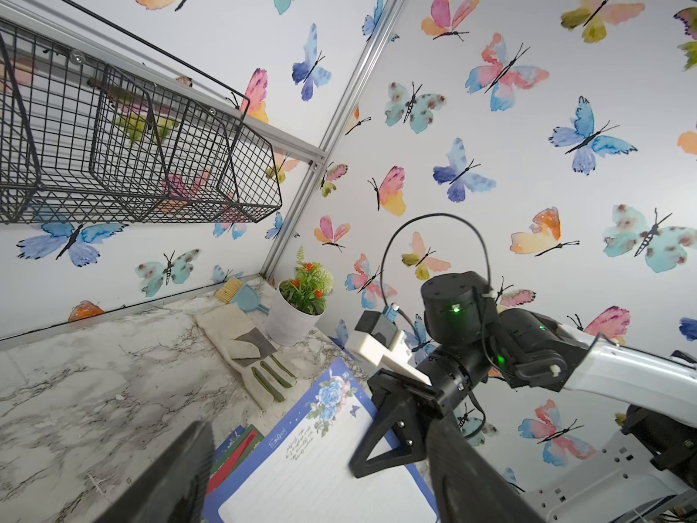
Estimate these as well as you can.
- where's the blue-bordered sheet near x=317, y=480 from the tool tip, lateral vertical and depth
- left 0.1 centimeters, then down 18.1 centimeters, then forward 8.6 centimeters
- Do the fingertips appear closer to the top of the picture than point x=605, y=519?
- yes
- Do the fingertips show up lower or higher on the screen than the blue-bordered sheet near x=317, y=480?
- higher
